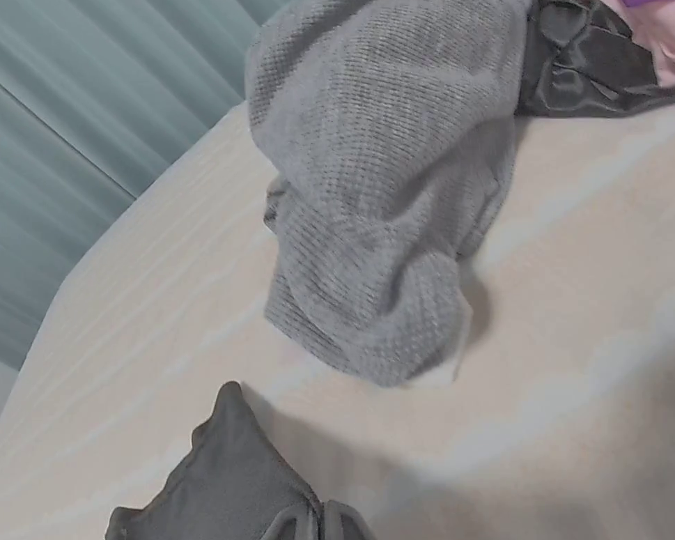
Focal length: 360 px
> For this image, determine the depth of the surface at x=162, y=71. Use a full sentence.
From where the picture was taken, the surface at x=162, y=71 is about 1.070 meters away.
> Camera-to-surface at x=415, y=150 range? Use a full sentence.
From where the picture was taken, the surface at x=415, y=150 is about 0.140 meters away.
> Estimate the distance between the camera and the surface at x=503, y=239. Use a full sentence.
Measured from the camera, the surface at x=503, y=239 is 0.163 meters away.
